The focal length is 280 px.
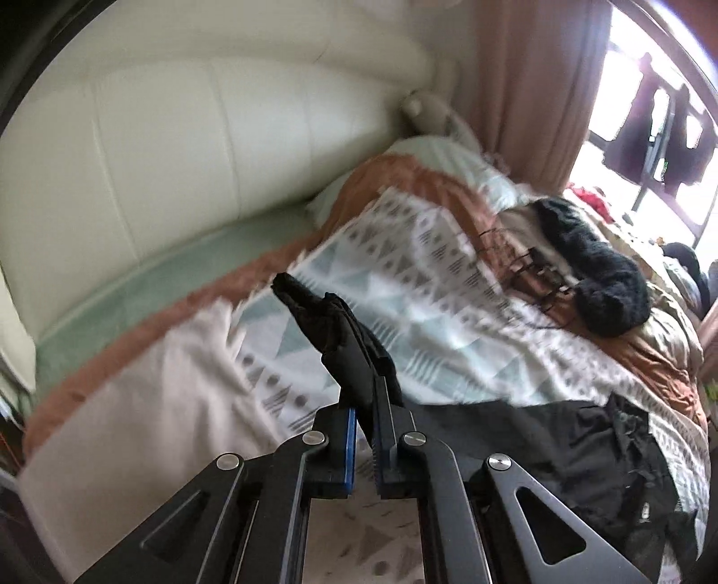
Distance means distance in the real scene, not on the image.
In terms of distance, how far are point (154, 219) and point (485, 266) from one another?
0.65 metres

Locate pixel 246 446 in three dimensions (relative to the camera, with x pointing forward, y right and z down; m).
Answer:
(0.237, -0.115, 0.135)

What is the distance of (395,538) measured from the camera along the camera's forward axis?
0.21 meters

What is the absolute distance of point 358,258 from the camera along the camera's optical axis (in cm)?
51.9

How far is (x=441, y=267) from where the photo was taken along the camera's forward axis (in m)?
0.54

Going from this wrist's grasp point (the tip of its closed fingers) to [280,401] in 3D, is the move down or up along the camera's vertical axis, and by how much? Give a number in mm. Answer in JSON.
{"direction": "down", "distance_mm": 74}

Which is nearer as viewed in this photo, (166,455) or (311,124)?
(166,455)

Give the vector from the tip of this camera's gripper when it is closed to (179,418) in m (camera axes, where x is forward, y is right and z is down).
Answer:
(0.094, -0.186, 0.074)

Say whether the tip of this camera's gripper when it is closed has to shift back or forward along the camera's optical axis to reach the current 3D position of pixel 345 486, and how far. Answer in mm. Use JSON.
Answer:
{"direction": "back", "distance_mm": 69}

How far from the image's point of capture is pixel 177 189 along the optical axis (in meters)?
0.35

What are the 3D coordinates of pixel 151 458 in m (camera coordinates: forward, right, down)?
(0.182, -0.204, 0.143)

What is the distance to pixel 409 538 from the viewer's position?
8.38 inches

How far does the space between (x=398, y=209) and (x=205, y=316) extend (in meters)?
0.42

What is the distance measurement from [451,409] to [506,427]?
0.09 meters

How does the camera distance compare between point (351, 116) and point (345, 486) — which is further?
point (351, 116)

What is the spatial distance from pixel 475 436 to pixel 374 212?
1.496 feet

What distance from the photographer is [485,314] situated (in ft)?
1.66

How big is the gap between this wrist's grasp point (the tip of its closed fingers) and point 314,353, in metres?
0.26

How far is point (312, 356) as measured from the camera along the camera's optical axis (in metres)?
0.37

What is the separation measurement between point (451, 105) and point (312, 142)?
98.4cm

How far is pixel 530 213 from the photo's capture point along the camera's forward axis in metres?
0.78

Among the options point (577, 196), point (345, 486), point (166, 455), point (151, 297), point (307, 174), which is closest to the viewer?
point (345, 486)

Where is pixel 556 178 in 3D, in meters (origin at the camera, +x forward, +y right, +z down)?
(0.948, 0.924, -0.629)

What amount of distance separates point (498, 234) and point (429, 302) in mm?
306

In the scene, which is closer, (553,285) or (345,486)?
(345,486)

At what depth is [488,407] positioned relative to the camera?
326 millimetres

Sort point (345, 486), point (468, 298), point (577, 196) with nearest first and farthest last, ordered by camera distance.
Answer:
1. point (345, 486)
2. point (468, 298)
3. point (577, 196)
